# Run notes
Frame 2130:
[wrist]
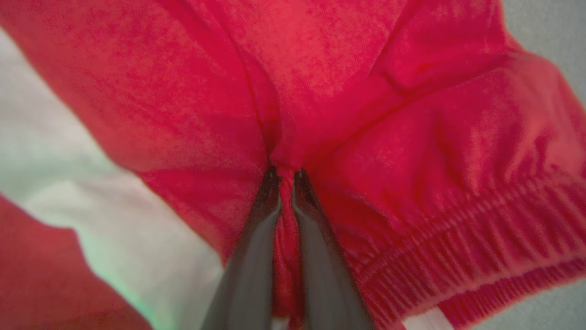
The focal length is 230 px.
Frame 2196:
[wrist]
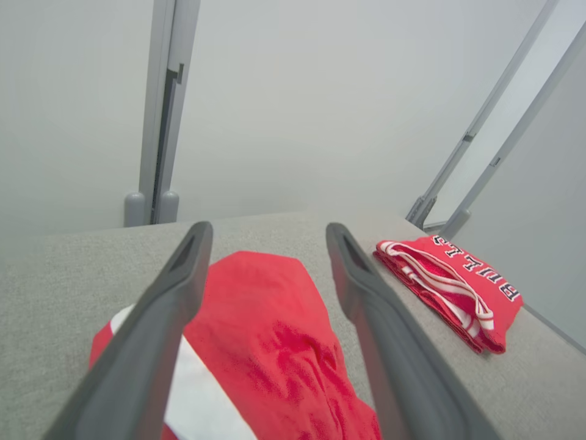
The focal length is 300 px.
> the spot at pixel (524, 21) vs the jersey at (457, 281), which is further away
Probably the spot at pixel (524, 21).
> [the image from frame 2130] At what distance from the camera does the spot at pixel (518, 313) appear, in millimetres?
The spot at pixel (518, 313) sits about 122 millimeters away.
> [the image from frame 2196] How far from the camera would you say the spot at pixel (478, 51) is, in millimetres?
It's 875 millimeters away.
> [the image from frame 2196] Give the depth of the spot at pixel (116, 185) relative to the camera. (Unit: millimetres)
It's about 557 millimeters away.
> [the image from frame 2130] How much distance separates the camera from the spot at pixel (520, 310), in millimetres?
It's about 122 millimeters away.
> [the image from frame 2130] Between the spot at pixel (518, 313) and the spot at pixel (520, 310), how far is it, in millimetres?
Around 3 millimeters.
